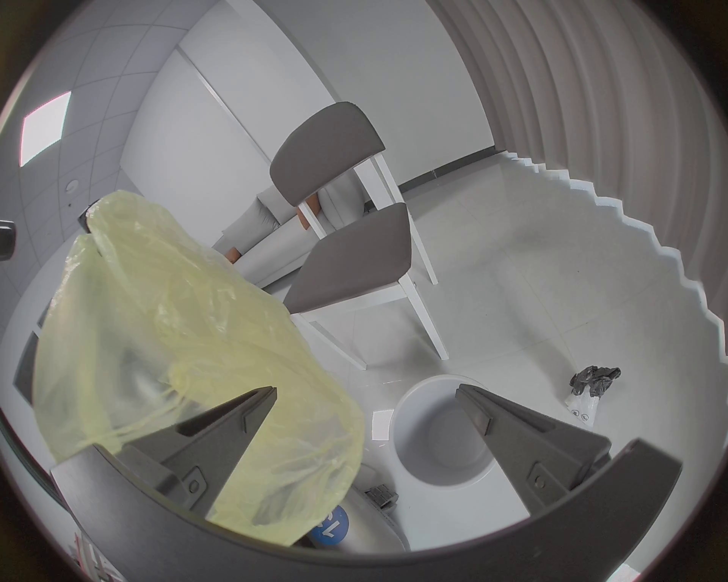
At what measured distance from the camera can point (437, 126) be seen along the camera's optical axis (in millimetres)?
1402

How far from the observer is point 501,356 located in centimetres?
53.4

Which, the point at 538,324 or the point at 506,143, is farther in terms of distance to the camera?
the point at 506,143

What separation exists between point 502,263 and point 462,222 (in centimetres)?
43.8

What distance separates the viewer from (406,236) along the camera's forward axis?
1.445 ft

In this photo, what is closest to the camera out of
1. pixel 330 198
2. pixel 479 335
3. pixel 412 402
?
pixel 412 402

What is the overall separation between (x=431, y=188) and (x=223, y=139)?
2.202 meters

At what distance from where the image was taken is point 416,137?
1495mm

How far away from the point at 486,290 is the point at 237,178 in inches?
97.97

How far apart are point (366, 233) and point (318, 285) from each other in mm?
203

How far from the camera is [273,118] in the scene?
1.377 metres

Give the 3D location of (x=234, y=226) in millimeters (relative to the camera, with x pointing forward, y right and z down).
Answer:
(1885, -1443, -733)

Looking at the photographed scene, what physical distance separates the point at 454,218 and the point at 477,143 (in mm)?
1125

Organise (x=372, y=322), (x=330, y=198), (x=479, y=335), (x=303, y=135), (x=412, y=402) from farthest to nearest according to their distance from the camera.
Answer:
(x=330, y=198) > (x=372, y=322) > (x=479, y=335) > (x=303, y=135) > (x=412, y=402)

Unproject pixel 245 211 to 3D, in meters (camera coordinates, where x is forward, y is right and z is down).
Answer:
(1.814, -1.259, -0.850)

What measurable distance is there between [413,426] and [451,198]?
148.1cm

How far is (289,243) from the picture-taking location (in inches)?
56.50

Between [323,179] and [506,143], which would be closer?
[323,179]

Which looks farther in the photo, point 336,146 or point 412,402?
point 336,146

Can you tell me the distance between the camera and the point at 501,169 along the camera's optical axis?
1.263 m

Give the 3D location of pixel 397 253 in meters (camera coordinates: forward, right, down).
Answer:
(0.402, 0.070, -0.079)

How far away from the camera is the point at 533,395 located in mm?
406

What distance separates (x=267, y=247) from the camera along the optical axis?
5.144 ft
